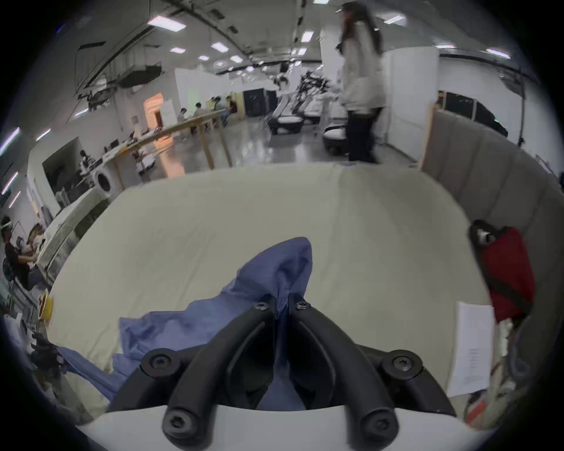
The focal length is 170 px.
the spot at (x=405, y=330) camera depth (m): 0.212
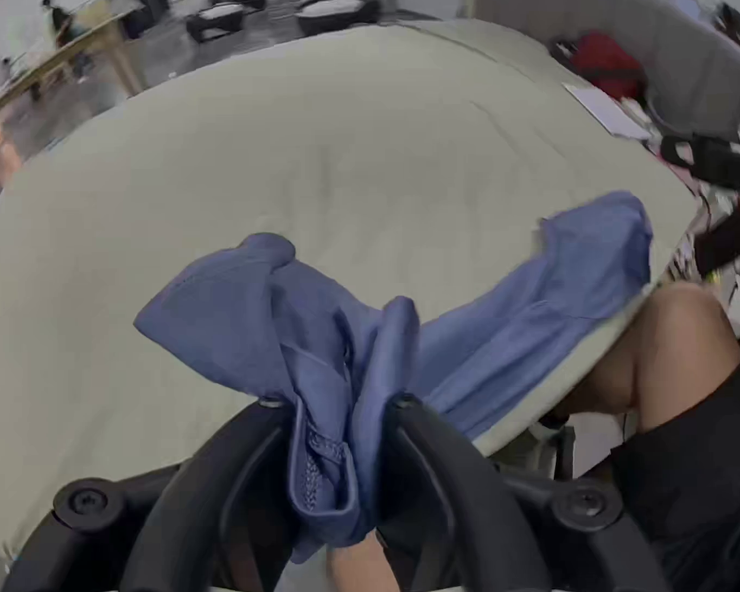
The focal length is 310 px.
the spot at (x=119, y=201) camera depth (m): 0.404
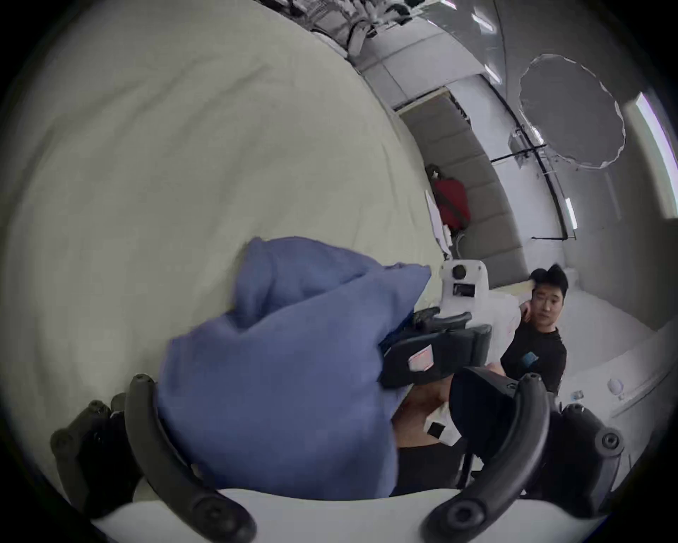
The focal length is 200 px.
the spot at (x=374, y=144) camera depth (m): 0.364
